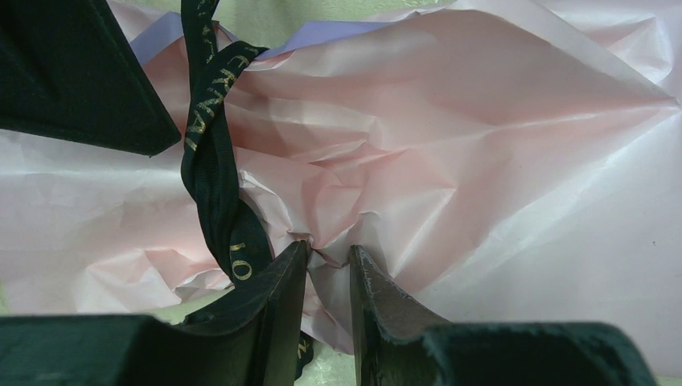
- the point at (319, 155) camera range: 0.159 m
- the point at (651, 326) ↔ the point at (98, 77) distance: 0.200 m
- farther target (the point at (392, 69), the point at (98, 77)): the point at (392, 69)
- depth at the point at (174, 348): 0.040 m
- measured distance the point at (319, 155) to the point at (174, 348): 0.124 m
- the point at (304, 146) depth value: 0.159 m
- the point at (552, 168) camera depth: 0.127 m
